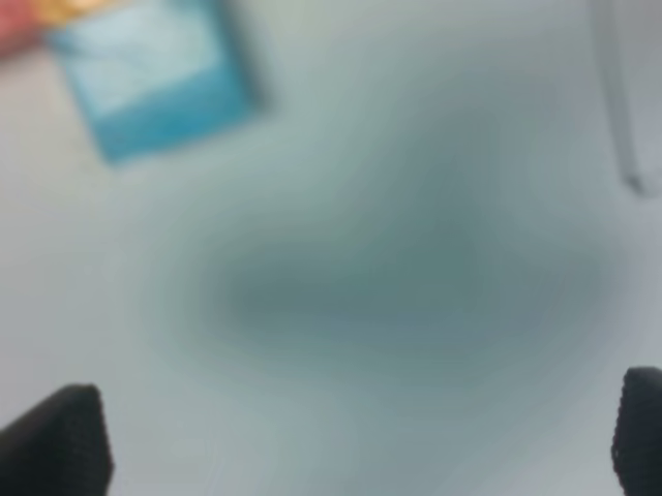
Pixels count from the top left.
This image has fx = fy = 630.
Looking down the gripper's axis, how far ahead of the tips is the red block near 19,28? A rough figure will do.
Approx. 3 inches.
sideways offset the red block near 19,28 vs gripper
A rough figure will do.
Around 3 inches to the left.
